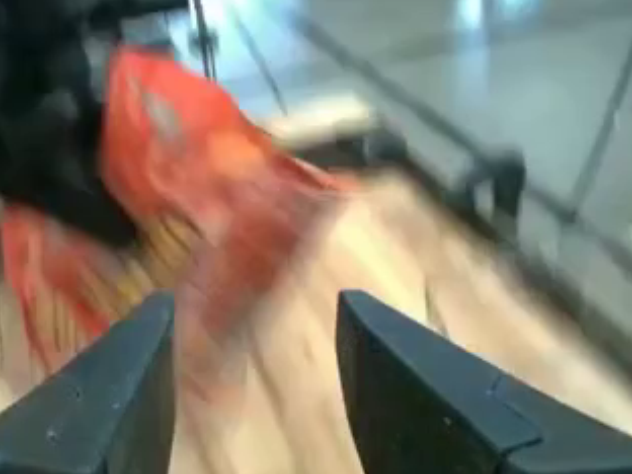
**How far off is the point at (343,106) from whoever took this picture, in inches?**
34 inches

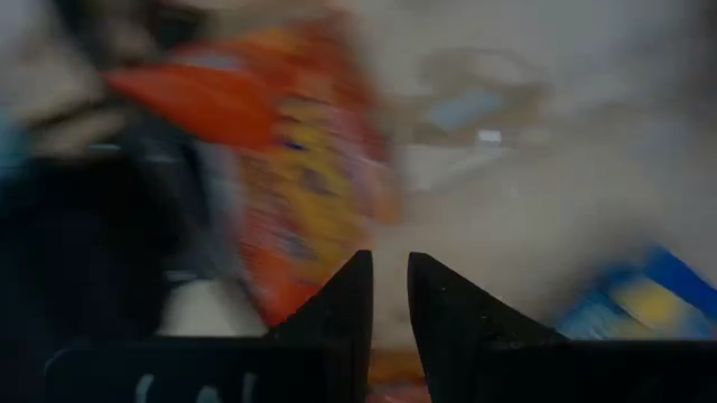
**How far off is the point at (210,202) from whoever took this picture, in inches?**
9 inches

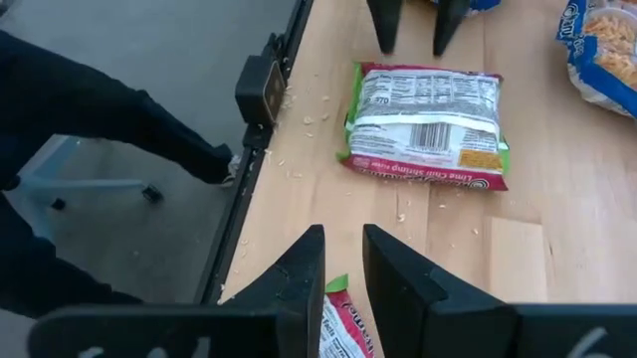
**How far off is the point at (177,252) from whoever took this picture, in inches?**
41 inches

